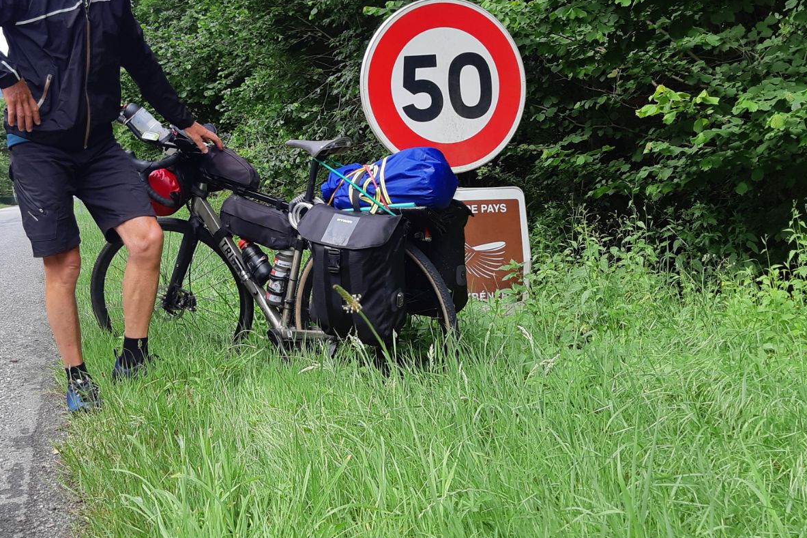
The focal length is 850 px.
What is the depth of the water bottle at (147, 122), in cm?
407.0
